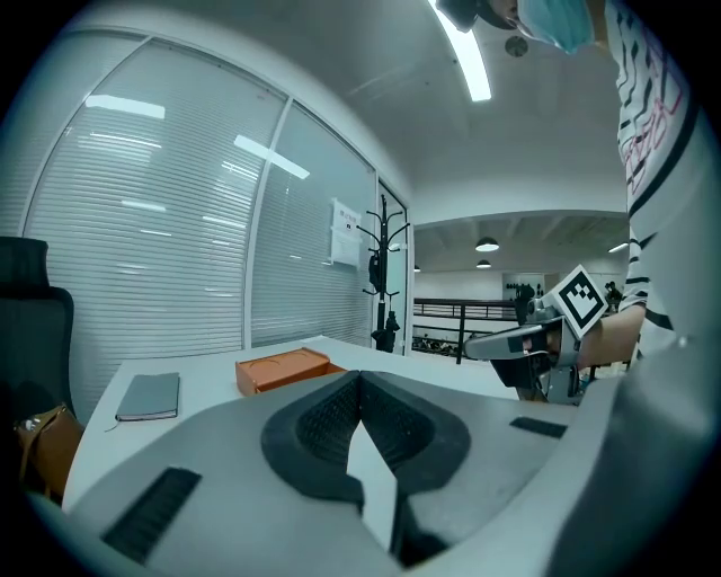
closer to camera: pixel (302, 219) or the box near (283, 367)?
Should be the box near (283, 367).
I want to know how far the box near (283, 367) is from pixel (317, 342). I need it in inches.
19.7 in
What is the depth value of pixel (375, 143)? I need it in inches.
Roughly 65.9 in.
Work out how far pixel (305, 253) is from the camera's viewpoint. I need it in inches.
Pixel (305, 253) sits about 39.8 in away.
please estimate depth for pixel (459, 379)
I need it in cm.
Maybe 49.6 cm.
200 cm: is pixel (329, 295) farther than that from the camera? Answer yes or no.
No
